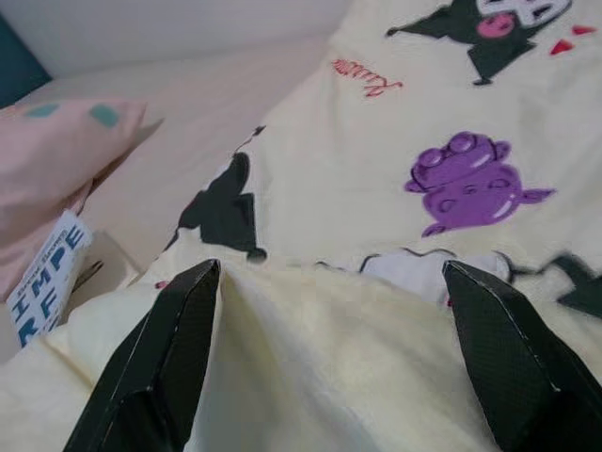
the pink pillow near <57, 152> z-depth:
26 inches.
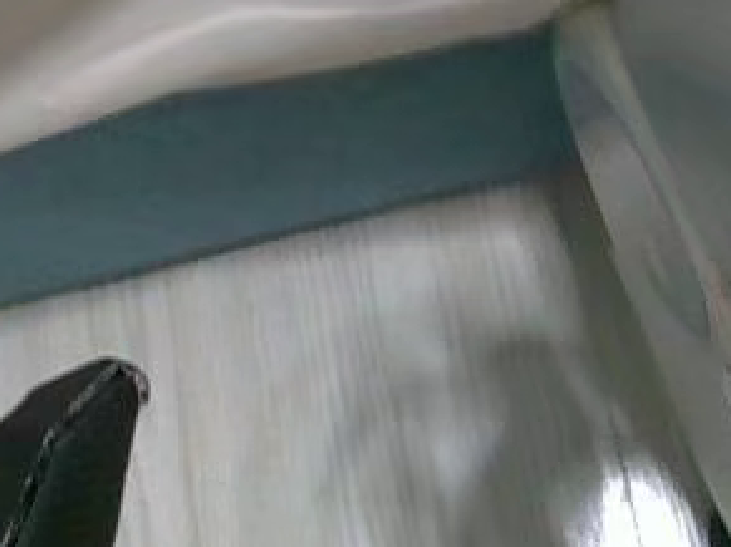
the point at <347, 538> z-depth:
18 inches.
